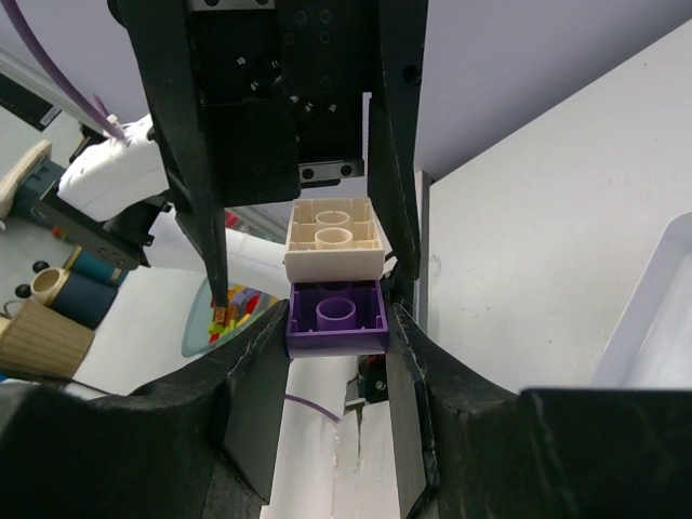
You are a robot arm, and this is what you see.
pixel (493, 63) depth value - 58.2 centimetres
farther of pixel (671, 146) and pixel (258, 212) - pixel (258, 212)
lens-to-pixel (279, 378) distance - 11.9 centimetres
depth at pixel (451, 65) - 59.2 centimetres
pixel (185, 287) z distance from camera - 142.5 centimetres
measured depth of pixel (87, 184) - 39.2 centimetres
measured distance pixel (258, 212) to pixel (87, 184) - 43.3 centimetres
